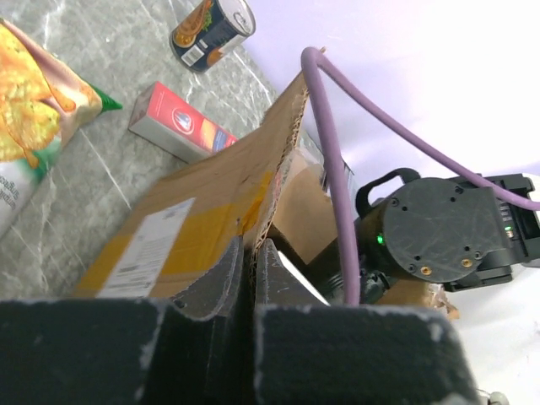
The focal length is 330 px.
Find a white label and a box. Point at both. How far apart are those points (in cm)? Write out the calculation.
White label: pixel (190, 58), depth ≈ 48.3 cm
Box: pixel (164, 118), depth ≈ 38.8 cm
Offset in the image plane ≈ 11.4 cm
Depth offset = 48.3 - 38.8 = 9.5 cm
Total distance = √(offset in the image plane² + depth offset²) = √(11.4² + 9.5²) = 14.8 cm
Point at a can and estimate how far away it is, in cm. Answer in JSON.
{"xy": [218, 25], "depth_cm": 43.6}
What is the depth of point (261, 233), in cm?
13.2
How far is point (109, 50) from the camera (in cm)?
40.5
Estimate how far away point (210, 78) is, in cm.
53.8
